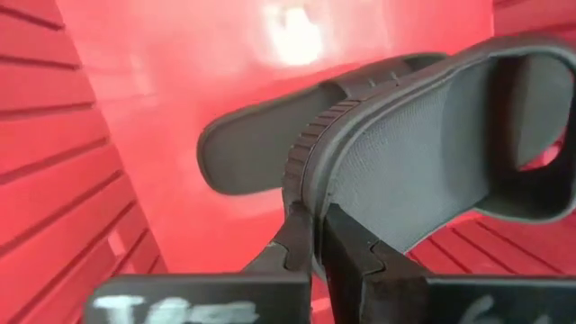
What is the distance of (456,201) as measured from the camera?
0.19m

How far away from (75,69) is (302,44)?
19.9cm

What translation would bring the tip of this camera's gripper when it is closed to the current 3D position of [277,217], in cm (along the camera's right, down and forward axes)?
(-2.4, 4.1, 21.5)

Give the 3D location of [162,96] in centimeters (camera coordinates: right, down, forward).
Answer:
(-11.8, -6.2, 27.1)

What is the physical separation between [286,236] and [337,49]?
25.2 centimetres

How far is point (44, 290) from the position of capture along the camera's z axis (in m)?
0.16

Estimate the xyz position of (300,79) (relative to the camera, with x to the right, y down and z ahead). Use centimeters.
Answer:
(1.1, -8.3, 28.9)

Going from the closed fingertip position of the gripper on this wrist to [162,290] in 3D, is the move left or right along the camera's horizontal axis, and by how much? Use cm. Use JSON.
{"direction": "left", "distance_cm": 2.6}

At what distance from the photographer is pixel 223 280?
35 mm

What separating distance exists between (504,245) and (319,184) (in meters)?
0.31

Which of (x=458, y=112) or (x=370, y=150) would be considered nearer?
(x=370, y=150)

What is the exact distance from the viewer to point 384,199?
6.12 inches

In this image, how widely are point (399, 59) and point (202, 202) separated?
0.806 ft

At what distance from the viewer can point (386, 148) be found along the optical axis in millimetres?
149

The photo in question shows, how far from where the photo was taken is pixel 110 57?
0.25m

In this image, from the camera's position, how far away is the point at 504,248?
30.4 centimetres

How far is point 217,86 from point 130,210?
5.60 inches

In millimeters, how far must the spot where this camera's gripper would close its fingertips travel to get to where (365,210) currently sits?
49

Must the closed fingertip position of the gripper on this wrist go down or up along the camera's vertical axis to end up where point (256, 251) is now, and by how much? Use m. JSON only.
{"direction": "down", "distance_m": 0.081}

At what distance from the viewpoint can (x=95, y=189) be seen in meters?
0.23

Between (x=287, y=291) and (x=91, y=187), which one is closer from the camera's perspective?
(x=287, y=291)

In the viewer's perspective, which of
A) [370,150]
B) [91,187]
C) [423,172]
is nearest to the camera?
[370,150]

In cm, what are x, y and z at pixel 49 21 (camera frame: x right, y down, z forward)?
(-18.6, -11.0, 22.4)

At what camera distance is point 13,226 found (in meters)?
0.15

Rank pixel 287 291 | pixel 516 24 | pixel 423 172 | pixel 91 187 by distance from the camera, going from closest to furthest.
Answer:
pixel 287 291
pixel 423 172
pixel 91 187
pixel 516 24

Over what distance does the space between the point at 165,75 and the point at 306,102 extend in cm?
13.3

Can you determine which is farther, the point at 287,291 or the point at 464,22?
the point at 464,22
